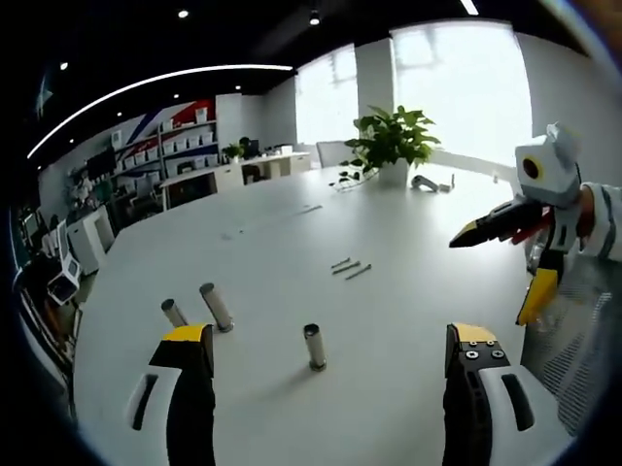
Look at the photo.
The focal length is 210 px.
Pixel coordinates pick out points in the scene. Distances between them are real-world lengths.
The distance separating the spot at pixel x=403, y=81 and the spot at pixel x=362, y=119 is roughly 2.10 meters.
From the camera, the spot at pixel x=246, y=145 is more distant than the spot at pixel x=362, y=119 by 2.45 meters.
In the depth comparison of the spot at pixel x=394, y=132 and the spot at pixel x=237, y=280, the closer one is the spot at pixel x=237, y=280.
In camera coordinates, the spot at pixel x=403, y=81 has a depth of 1.94 meters.
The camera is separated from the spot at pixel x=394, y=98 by 2.09 meters.
